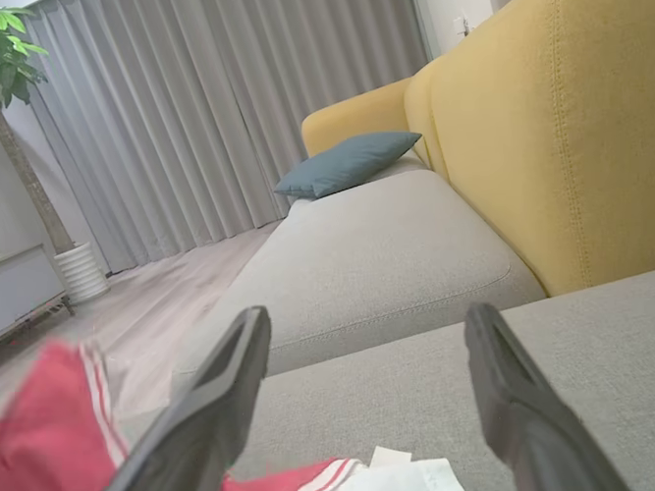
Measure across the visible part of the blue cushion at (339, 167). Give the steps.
Physical span ≈ 52.0 cm
Edge pixels: (286, 195), (411, 132)
Span in the image = √((411 - 286)² + (195 - 132)²) = 140 px
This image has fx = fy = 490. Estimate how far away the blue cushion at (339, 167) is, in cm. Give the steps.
Distance = focal length × physical span / span in the image = 490 × 52.0 / 140 = 182.0 cm
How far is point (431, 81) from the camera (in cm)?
149.5
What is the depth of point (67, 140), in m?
3.781
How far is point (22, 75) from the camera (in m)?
2.970
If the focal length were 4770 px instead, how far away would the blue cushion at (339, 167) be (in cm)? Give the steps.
Distance = focal length × physical span / span in the image = 4770 × 52.0 / 140 = 1771.7 cm
